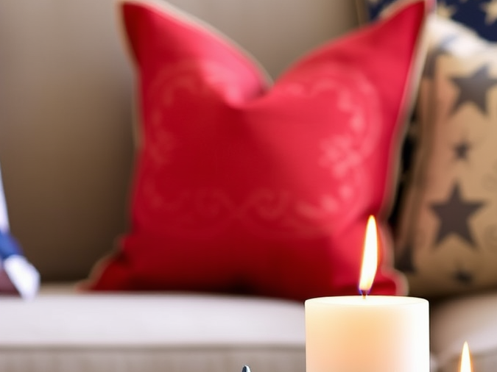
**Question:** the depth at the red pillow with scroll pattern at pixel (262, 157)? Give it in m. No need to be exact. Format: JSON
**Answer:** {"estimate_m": 2.8}

